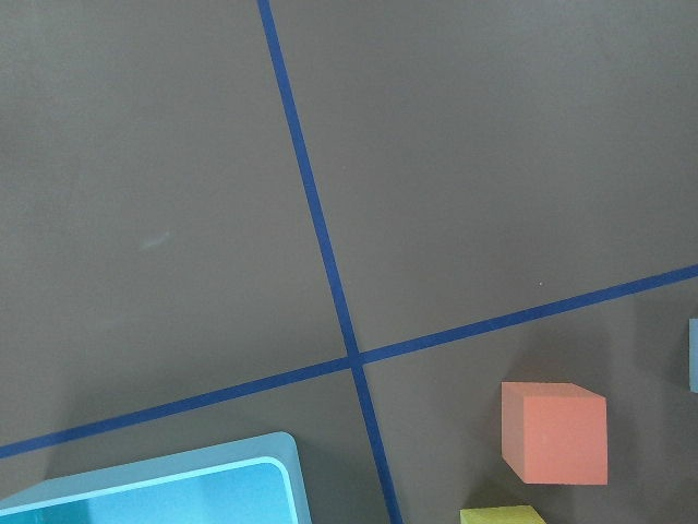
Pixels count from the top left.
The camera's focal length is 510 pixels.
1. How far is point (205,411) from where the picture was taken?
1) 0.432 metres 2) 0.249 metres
1) 0.432 metres
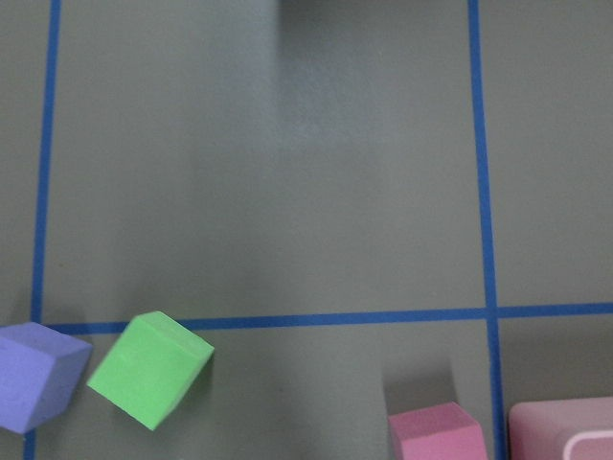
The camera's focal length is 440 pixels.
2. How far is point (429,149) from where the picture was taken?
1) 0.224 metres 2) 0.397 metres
2) 0.397 metres
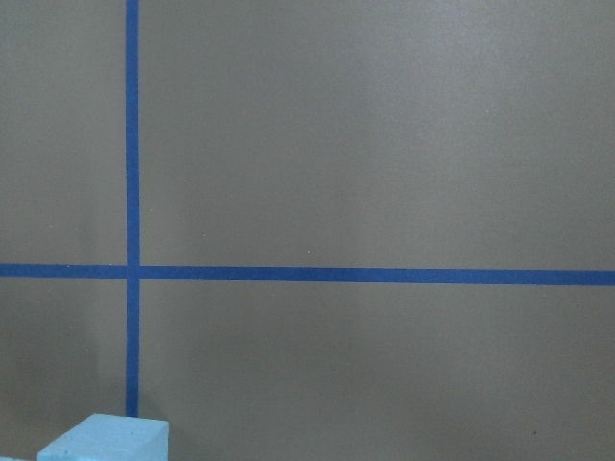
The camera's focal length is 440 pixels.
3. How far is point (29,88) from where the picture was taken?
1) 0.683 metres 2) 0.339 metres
2) 0.339 metres
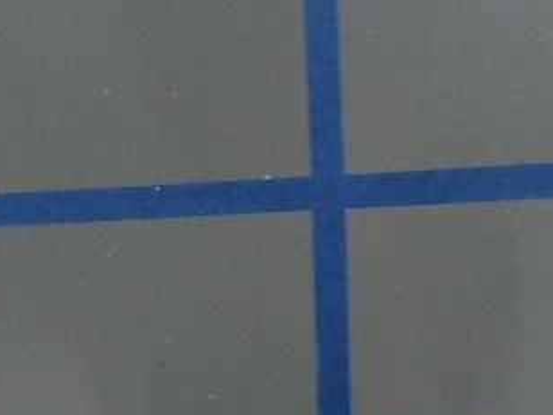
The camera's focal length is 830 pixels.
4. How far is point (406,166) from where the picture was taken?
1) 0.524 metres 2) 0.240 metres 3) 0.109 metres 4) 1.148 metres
2) 0.240 metres
